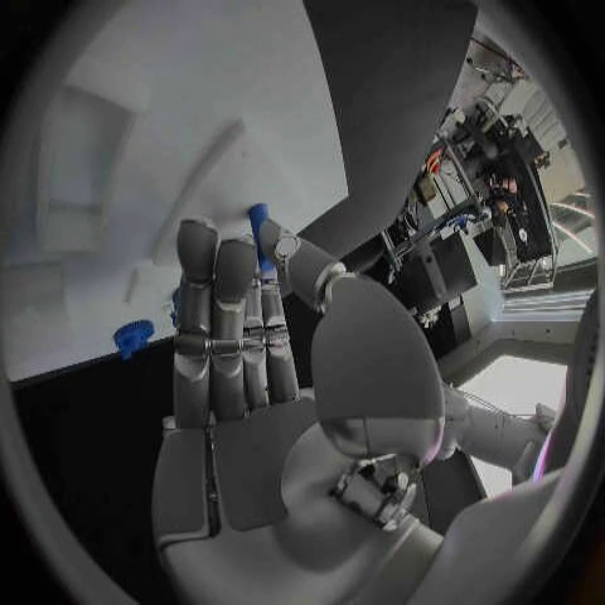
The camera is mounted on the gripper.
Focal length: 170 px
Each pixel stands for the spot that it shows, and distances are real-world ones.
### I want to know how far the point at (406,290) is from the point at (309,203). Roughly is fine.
About 1246 millimetres.

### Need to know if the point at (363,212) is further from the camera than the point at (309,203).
Yes.

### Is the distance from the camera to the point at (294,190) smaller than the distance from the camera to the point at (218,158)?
No.

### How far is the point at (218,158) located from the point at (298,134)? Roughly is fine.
About 52 millimetres.

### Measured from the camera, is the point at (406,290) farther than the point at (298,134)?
Yes.

